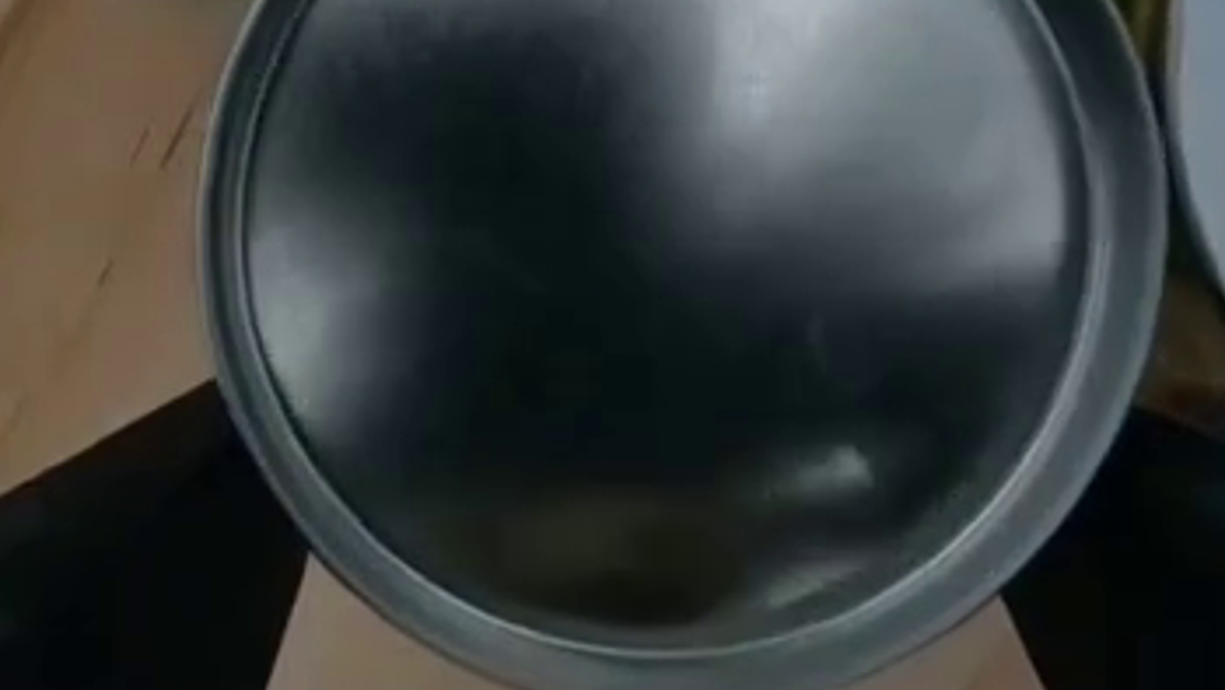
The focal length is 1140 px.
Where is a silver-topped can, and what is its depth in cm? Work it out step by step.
Location: (684, 218)
Opposite edges: (204, 229), (1163, 229)
Apparent size = 1163 − 204 = 959 px
Actual size ≈ 6.9 cm
Distance = focal length × actual size / apparent size = 1140 × 6.9 / 959 = 8.2 cm
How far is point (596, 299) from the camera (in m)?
0.083
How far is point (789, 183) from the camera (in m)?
0.083
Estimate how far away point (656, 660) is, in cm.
8.2
